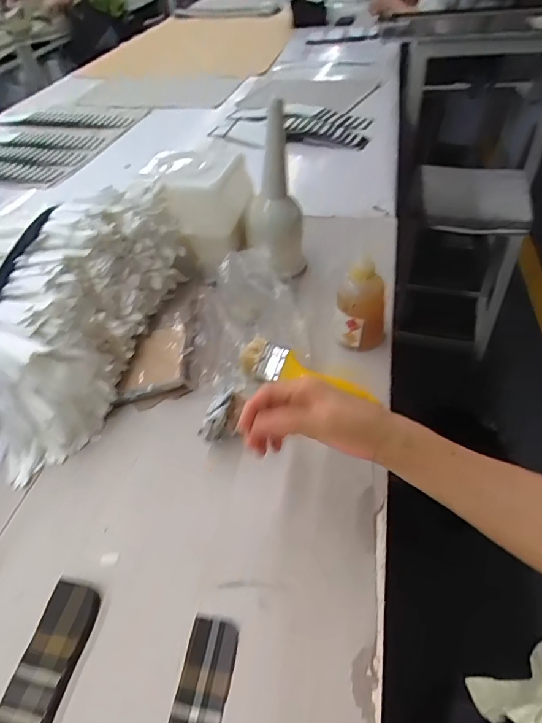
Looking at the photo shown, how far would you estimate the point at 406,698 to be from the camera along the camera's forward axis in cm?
54.1

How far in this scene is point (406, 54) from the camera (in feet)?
4.121

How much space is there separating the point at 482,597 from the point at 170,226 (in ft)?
2.227

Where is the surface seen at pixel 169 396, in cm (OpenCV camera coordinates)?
(-12.7, 4.3, 54.2)

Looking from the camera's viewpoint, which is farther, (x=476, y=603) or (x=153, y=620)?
(x=476, y=603)

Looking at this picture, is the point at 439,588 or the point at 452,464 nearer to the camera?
the point at 452,464

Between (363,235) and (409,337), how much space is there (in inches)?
29.22

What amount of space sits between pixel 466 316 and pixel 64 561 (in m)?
1.601

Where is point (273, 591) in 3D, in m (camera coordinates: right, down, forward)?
(0.002, 0.204, 0.383)

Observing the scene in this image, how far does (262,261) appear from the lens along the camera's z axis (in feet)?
1.962

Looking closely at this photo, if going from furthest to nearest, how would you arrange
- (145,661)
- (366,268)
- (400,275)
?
(400,275), (366,268), (145,661)

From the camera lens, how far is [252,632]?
36.2 cm

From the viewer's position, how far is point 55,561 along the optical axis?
1.369 ft

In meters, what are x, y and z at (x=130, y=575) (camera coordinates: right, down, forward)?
(-0.130, 0.198, 0.400)

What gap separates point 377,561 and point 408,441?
11.2 cm

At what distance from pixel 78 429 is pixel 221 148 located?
3.327 ft

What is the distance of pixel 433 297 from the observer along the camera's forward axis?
164.8 cm

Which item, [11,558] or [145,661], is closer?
[145,661]

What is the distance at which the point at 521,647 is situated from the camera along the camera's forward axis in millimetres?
546

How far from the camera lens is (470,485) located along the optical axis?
381mm

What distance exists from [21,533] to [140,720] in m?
0.215

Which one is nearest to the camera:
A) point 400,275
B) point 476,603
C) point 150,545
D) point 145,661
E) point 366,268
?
point 145,661

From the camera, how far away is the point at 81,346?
48.4 centimetres
